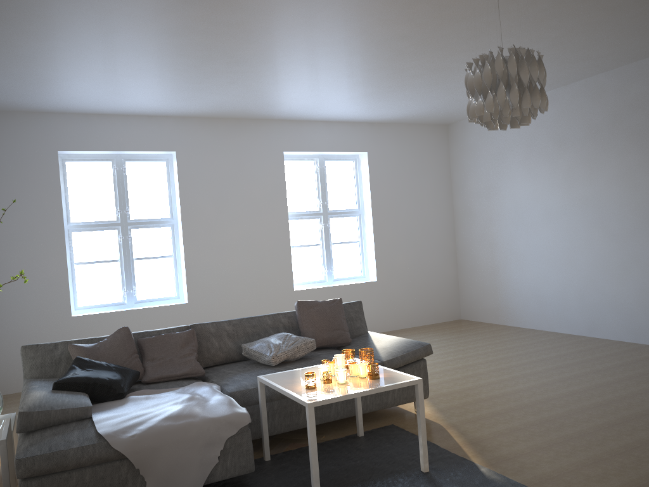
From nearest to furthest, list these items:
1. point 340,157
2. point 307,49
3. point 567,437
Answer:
point 567,437 → point 307,49 → point 340,157

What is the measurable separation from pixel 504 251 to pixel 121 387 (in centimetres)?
537

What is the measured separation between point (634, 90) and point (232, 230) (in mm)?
4468

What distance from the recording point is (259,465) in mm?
3246

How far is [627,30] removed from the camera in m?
4.55

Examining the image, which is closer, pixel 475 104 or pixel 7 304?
pixel 475 104

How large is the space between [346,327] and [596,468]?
2.05m

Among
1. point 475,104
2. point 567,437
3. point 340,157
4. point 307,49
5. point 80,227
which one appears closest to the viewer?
point 475,104

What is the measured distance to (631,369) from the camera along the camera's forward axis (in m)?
4.73

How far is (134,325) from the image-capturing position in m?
6.08

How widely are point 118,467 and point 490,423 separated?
230 centimetres

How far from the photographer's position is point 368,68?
504 centimetres

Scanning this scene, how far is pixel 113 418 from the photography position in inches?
112

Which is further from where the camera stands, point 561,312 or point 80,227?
point 561,312

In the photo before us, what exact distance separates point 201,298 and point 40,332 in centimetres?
167

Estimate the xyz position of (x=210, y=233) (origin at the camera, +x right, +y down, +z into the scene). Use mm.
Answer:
(-1311, -223, 6474)

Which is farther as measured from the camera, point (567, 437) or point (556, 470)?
point (567, 437)

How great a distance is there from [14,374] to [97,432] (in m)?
3.49

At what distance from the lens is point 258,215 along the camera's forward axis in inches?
265

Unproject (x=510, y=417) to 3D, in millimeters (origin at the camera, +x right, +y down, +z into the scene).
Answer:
(1246, 1106, 3765)

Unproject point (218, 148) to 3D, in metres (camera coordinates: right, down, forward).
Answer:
(-1.23, -1.21, 6.54)

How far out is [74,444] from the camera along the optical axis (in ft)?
8.54

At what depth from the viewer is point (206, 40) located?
409 centimetres
